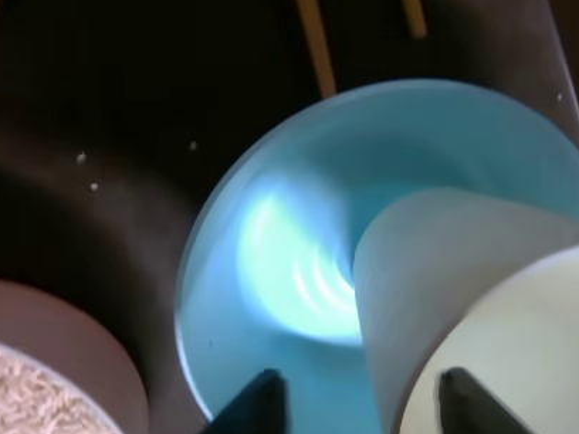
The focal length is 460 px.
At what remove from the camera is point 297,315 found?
0.507 ft

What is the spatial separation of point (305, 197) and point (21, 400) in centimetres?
11.0

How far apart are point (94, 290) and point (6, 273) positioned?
0.025 metres

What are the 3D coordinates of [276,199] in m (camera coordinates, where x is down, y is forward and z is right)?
(-0.005, 0.143, -0.004)

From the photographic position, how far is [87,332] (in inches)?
5.87

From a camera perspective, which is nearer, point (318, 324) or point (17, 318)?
point (17, 318)

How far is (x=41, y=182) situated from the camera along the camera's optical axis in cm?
14.8

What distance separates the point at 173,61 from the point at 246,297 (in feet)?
0.241

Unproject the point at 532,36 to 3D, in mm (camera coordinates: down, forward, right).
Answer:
(-58, 139, 78)

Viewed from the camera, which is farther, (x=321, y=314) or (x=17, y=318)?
(x=321, y=314)

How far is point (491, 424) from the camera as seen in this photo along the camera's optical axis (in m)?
0.063

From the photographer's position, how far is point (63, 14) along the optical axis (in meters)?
0.136

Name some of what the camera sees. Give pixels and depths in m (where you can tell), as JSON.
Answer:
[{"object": "blue bowl", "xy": [271, 257], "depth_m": 0.149}, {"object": "small white cup", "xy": [568, 328]}]

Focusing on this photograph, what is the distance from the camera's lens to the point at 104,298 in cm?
15.9

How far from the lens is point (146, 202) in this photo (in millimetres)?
150

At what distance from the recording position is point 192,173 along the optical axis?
14.9 cm

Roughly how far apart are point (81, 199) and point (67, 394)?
6.4cm
